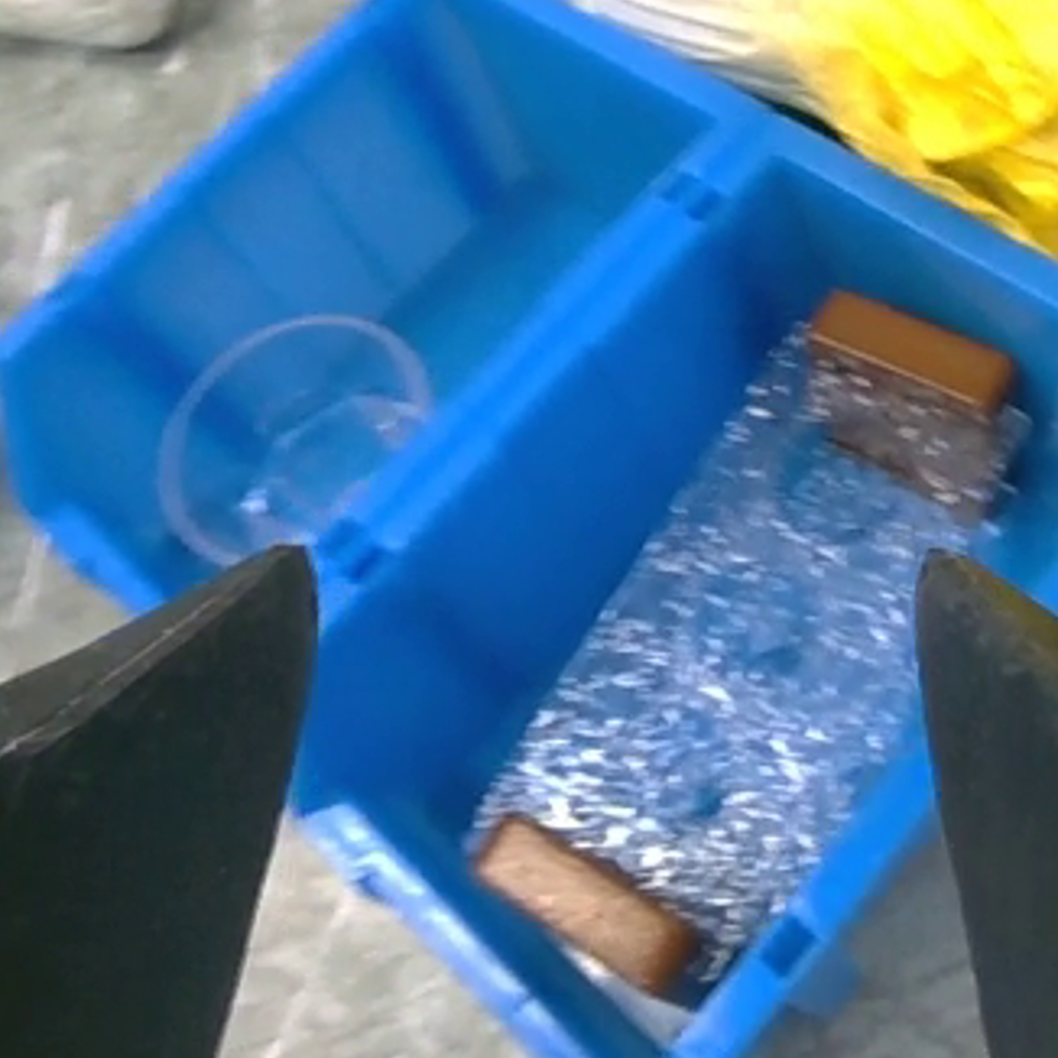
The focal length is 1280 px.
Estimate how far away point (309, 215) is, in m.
0.448
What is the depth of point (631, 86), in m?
0.391
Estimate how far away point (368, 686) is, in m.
0.346
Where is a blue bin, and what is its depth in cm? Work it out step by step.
Location: (653, 313)
Edges: (299, 811), (857, 161)
Span in pixels = √((857 - 299)² + (811 - 161)²) = 857 px
Real span ≈ 23.6 cm
Distance = focal length · real span / span in pixels = 1280 · 23.6 / 857 = 35.2 cm
